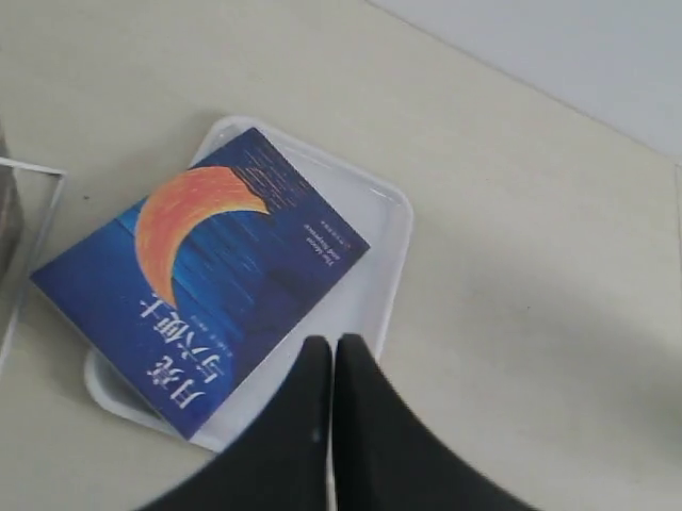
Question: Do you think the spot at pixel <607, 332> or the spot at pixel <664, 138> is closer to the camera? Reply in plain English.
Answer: Closer: the spot at pixel <607, 332>

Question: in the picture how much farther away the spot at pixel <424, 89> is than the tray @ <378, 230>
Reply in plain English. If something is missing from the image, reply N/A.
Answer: It's 9.7 centimetres farther away.

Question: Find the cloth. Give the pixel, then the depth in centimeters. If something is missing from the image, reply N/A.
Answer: N/A

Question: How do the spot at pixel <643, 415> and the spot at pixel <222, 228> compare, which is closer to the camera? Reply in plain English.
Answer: Looks like the spot at pixel <222, 228>.

